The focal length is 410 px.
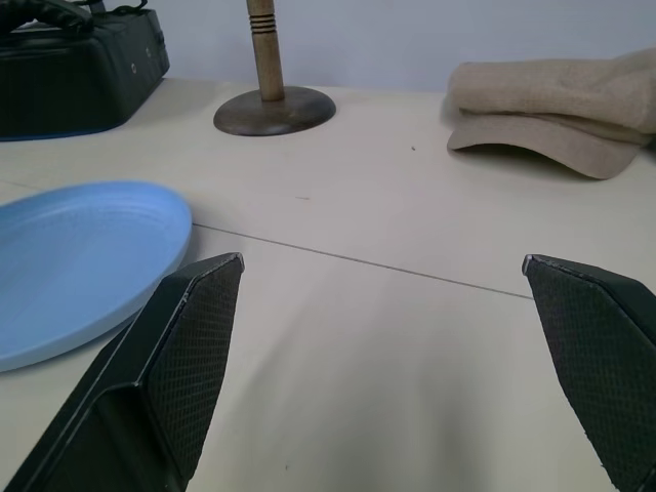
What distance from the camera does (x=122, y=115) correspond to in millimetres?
519

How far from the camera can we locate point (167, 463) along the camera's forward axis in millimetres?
65

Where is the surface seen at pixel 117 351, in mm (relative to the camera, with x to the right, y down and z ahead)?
(-32, 17, 62)

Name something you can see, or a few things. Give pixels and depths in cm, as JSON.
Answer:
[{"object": "plate", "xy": [73, 257], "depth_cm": 28.6}]

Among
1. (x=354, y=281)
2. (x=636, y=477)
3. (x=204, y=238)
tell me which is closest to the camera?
(x=636, y=477)

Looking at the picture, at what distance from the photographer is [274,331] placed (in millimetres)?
222

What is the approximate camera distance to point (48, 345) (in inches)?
7.56

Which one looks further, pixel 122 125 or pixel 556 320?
pixel 122 125

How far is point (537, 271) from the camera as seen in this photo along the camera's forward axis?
0.319 feet

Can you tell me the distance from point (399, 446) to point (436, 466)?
0.052 feet

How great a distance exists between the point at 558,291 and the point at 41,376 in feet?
0.77

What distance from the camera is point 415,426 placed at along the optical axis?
0.17 m

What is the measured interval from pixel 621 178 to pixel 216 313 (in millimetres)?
386

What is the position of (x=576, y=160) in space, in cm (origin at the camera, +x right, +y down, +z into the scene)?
(21.3, -7.1, 33.7)

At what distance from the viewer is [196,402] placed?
0.07 meters

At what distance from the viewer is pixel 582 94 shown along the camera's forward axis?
0.33m

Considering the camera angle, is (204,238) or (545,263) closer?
(545,263)

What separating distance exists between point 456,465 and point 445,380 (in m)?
0.04
